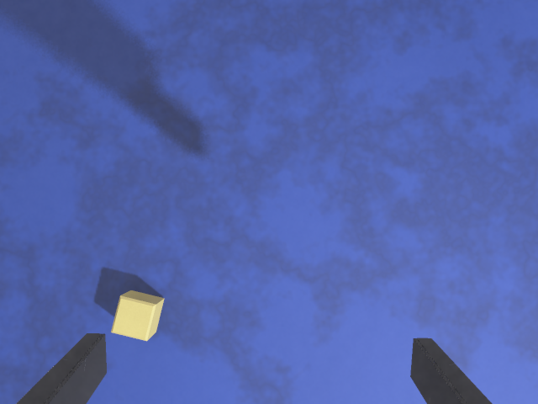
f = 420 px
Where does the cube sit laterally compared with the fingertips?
69 millimeters left
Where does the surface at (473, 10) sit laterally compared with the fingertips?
132 millimeters right
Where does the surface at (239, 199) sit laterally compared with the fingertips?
13 millimeters left
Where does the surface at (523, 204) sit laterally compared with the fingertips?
159 millimeters right
